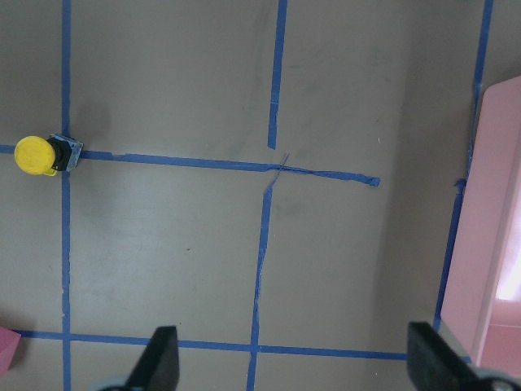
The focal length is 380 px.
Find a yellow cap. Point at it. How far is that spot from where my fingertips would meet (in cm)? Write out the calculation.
Where the fingertips would meet: pixel (290, 333), depth ~ 16.0 cm
Yellow cap: pixel (35, 156), depth ~ 36.9 cm
Ahead = object depth - fingertip depth = 36.9 - 16.0 = 20.9 cm
Right of the fingertips ~ -23.4 cm
Down from the fingertips ~ -9.7 cm
Distance = sqrt(ahead**2 + right**2 + down**2) = sqrt(20.9**2 + (-23.4)**2 + (-9.7)**2) = 32.8 cm
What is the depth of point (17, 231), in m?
0.46
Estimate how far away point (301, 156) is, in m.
0.45
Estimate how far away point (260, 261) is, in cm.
47.2
